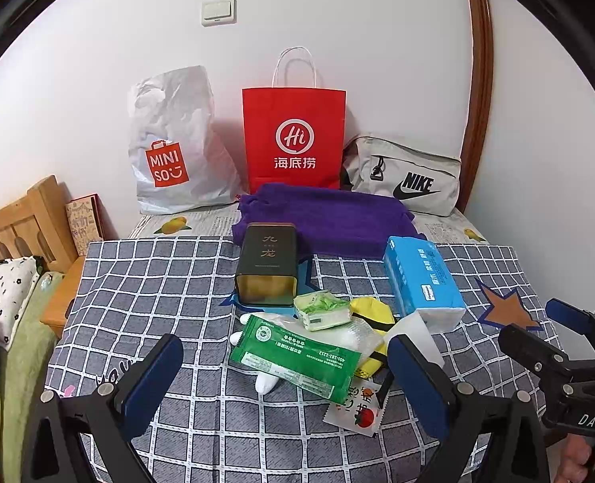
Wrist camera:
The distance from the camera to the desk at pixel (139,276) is 35 cm.
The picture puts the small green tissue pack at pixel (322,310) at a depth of 25 cm.
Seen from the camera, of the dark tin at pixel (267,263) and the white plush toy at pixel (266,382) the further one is the dark tin.
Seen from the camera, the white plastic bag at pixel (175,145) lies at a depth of 41 cm.
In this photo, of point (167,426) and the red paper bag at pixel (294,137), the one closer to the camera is point (167,426).
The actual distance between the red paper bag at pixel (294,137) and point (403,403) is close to 53 cm.
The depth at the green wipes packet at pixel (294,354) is 23 cm.
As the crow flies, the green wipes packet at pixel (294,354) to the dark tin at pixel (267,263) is 12 cm.
